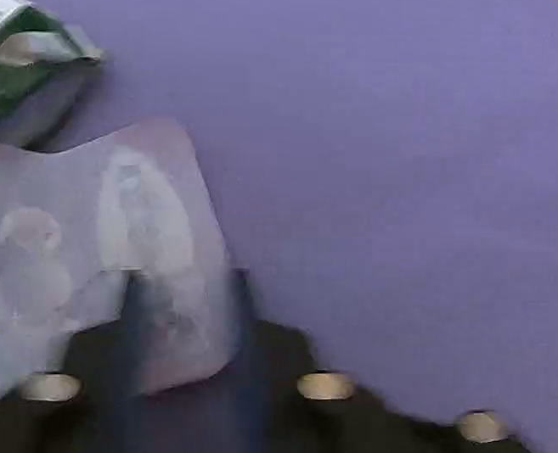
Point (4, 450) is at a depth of 0.061 m.
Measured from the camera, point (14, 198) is 0.136 m away.
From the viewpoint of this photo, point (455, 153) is 0.167 m away.
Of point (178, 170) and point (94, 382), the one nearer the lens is point (94, 382).
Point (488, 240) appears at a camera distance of 0.152 m.
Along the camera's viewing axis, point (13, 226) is 0.133 m out.
